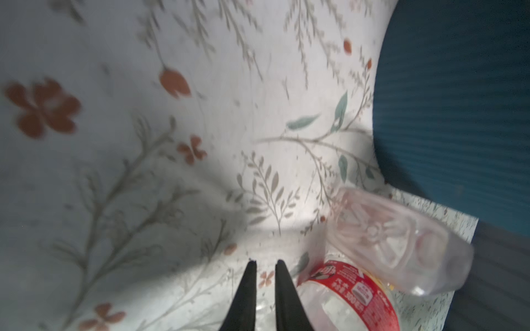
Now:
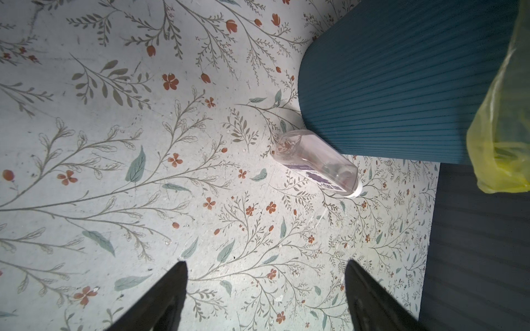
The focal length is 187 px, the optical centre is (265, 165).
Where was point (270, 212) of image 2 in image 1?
hidden
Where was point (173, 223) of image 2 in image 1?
out of view
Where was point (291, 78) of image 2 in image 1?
[367, 64]
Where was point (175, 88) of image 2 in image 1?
[71, 126]
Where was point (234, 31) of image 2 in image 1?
out of view
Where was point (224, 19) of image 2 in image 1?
out of view
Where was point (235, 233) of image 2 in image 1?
out of view
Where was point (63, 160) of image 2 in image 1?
out of view
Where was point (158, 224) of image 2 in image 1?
out of view
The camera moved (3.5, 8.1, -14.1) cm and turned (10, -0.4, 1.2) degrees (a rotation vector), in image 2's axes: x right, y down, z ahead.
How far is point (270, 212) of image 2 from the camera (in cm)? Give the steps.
In image 1: hidden, so can't triangulate
Depth ~ 28.0 cm
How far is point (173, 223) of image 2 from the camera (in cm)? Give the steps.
In image 1: out of view, so can't triangulate
Depth ~ 21.1 cm
